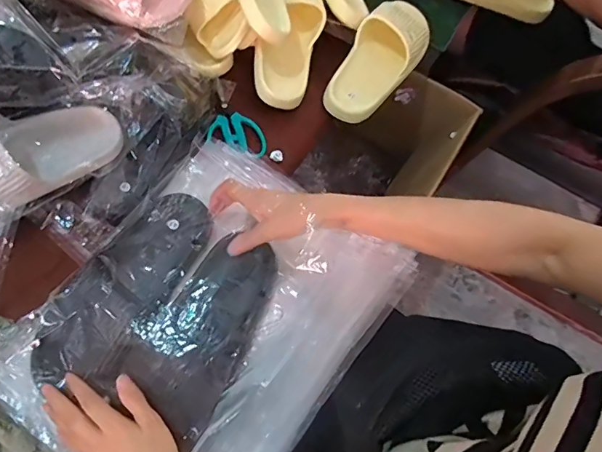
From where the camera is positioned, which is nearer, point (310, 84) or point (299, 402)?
point (299, 402)

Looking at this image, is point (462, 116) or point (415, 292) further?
point (415, 292)

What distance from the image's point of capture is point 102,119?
1.811ft

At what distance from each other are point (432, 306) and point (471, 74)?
0.573 metres

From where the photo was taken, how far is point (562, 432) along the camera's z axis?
0.944 feet

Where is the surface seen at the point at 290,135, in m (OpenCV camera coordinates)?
(-0.022, -0.141, 0.696)

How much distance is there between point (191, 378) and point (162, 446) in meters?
0.068

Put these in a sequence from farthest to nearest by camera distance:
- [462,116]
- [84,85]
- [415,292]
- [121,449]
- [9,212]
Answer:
[415,292], [462,116], [84,85], [9,212], [121,449]

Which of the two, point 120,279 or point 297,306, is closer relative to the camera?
point 120,279

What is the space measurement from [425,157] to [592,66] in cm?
32.8

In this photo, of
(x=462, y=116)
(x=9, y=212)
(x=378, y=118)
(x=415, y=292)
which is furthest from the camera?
(x=415, y=292)

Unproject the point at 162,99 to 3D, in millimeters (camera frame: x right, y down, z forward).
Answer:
(-191, -170, 577)

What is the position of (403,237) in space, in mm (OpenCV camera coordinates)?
(101, 13, 466)

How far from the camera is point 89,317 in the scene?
0.428m

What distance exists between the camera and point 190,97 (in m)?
0.624

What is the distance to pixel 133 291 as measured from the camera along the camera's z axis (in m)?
0.441

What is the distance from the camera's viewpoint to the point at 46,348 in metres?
0.429

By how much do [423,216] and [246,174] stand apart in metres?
0.257

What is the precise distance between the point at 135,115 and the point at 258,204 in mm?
228

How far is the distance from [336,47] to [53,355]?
65.0 centimetres

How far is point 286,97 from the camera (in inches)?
26.50

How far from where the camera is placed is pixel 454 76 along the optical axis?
0.942 m

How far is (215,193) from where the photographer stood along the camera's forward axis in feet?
1.742
